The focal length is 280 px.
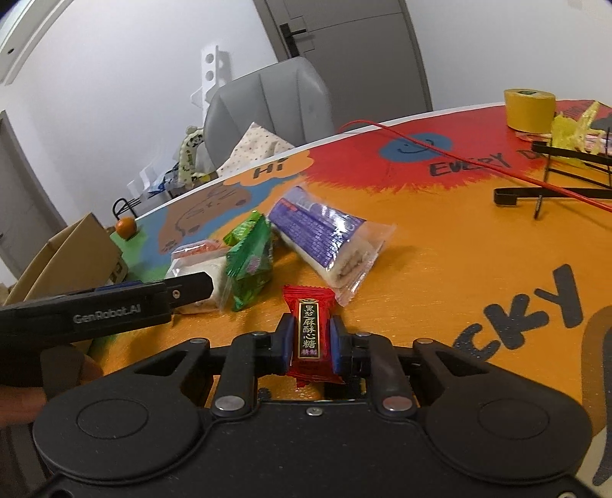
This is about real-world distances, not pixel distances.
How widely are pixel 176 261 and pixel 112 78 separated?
2185 mm

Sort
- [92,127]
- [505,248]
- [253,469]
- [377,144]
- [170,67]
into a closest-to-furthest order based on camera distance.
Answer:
1. [253,469]
2. [505,248]
3. [377,144]
4. [170,67]
5. [92,127]

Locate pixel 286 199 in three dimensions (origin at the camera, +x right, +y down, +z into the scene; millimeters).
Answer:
(-25, -49, 255)

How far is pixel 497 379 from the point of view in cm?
5.9

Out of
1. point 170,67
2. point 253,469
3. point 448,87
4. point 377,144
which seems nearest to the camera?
point 253,469

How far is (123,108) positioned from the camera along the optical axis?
1.56 metres

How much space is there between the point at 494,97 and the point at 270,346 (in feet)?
4.16

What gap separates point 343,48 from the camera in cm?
142.3

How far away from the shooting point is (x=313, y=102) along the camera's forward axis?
0.81 metres

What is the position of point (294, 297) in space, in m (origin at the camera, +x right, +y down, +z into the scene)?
(-0.010, 0.023, 0.148)

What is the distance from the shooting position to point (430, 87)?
151.9 cm

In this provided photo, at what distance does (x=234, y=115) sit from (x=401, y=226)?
0.90 metres

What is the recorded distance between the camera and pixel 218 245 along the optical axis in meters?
0.28

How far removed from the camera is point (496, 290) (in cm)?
15.2

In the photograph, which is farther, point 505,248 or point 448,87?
point 448,87

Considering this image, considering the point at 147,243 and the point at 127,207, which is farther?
the point at 127,207

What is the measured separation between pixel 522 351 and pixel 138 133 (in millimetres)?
2321

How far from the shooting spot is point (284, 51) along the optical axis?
1433 millimetres

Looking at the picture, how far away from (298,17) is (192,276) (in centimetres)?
181.2

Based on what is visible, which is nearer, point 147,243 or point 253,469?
point 253,469

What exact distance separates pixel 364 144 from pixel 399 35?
5.253 ft

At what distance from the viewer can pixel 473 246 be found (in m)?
0.18

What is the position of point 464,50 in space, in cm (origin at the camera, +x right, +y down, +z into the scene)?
(67.5, -91.0, 91.2)
